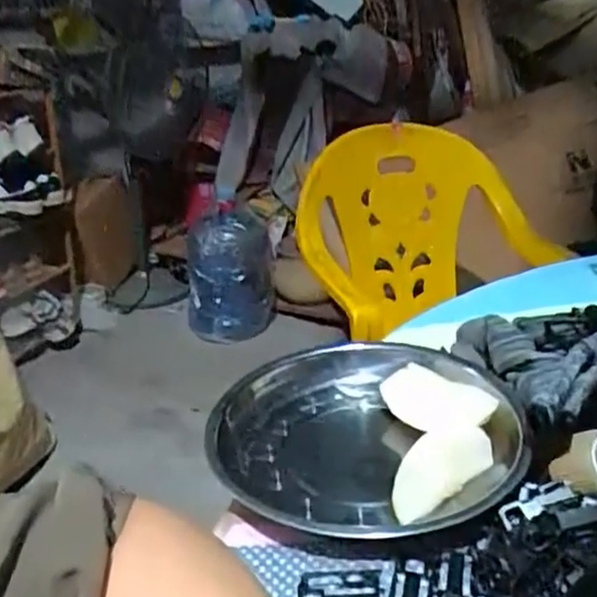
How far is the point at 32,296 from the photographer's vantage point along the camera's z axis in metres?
2.384

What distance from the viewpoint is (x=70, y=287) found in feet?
8.361

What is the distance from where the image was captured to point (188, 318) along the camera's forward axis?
8.705 feet

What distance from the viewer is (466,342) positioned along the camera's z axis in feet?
1.557

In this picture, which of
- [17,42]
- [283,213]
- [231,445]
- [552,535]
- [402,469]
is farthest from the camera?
[283,213]

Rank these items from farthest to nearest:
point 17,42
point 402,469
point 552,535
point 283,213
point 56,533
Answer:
1. point 283,213
2. point 17,42
3. point 402,469
4. point 552,535
5. point 56,533

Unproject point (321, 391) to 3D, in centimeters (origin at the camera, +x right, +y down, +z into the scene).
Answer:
(1.6, 6.6, 47.4)

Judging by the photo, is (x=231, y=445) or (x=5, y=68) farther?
(x=5, y=68)

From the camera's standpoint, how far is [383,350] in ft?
1.572

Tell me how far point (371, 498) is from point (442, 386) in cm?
9.0

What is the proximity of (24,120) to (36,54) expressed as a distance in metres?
0.386

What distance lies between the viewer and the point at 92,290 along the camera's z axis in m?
2.636

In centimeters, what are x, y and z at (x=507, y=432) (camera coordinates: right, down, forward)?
(13.3, 8.5, 42.4)

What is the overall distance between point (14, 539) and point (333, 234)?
143.3 centimetres

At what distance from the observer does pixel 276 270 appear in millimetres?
2601

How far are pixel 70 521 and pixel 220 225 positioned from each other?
2.173m

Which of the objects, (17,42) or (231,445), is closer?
(231,445)

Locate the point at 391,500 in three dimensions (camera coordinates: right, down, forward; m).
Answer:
(0.052, 0.111, 0.369)

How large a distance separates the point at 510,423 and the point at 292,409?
14.4cm

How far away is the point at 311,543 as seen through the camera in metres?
0.340

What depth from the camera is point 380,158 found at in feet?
4.960

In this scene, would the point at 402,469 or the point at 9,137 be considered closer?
the point at 402,469

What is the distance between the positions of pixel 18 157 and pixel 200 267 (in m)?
0.729
